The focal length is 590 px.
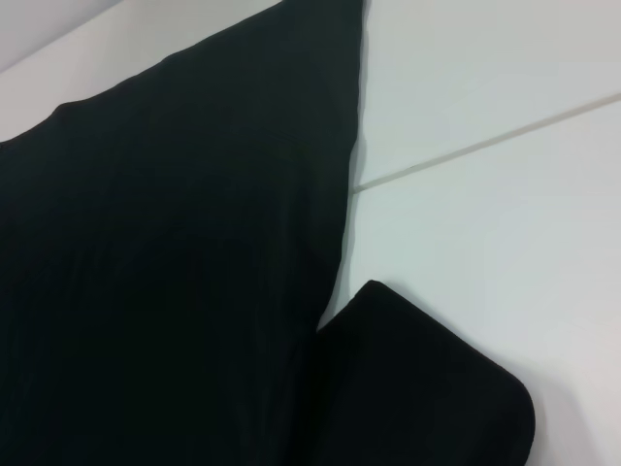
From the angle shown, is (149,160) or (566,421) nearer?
(566,421)

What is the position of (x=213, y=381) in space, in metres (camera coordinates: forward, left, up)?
(0.320, 0.055, -0.079)

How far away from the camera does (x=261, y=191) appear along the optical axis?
0.41 metres

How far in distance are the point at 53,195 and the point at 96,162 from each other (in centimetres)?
5.3

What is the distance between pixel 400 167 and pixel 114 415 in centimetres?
22.3

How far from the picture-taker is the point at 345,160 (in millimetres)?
387

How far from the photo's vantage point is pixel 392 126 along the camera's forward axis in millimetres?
388

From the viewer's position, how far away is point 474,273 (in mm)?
286

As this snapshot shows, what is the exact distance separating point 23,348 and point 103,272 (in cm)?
7.8

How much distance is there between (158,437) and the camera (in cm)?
31.5

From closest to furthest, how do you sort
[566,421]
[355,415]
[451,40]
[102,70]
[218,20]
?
[566,421] → [355,415] → [451,40] → [218,20] → [102,70]

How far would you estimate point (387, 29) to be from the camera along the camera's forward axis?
470 mm

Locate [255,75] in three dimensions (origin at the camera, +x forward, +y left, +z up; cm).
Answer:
(51.9, 5.3, 14.1)

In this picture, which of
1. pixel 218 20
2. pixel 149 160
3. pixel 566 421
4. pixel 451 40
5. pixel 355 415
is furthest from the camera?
pixel 218 20

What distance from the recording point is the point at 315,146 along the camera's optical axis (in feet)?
1.35

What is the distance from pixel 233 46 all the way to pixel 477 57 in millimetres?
268

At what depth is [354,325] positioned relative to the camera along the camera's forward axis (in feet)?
0.98

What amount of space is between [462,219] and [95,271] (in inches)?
11.42

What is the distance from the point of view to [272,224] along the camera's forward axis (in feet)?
1.26

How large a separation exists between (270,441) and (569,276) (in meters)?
0.15

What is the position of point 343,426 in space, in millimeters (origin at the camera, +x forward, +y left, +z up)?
(266, -12, -86)

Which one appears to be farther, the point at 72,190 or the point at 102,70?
the point at 102,70

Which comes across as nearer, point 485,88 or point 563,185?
point 563,185
